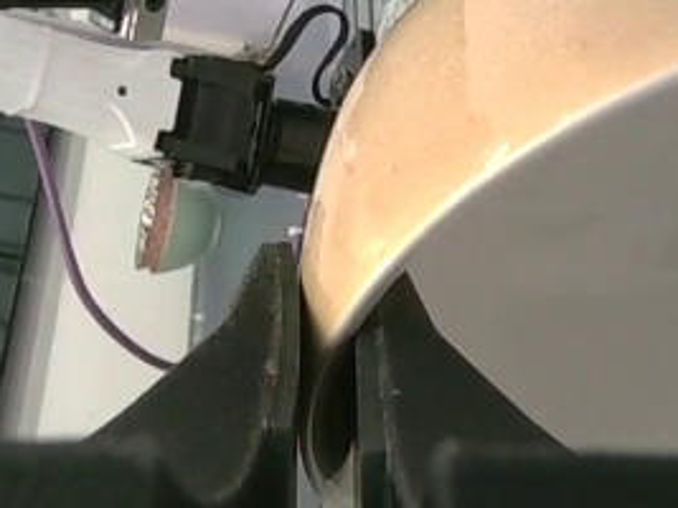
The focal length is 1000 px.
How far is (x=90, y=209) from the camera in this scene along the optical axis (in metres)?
2.754

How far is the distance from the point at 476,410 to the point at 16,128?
2891mm

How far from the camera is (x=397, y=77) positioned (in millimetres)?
118

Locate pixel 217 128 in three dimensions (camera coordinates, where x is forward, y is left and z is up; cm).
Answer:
(62.4, 7.7, 8.0)

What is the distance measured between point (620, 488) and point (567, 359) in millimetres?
150

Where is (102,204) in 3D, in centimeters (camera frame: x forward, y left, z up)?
(277.0, 65.3, 14.1)

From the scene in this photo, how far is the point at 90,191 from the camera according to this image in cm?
278.5

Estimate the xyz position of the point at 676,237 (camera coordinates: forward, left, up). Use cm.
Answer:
(17.8, -6.0, 0.3)

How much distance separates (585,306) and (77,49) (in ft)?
1.503

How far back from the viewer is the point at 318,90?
698 mm

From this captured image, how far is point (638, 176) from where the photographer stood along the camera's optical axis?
0.170 metres

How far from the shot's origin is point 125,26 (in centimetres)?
22.2

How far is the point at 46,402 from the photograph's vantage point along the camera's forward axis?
2.524 meters

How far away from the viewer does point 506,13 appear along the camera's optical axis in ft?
0.352

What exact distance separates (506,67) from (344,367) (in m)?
0.037

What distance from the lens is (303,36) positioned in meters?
0.811

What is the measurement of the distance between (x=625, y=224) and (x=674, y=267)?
0.044 feet

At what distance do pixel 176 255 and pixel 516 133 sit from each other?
3.303 ft
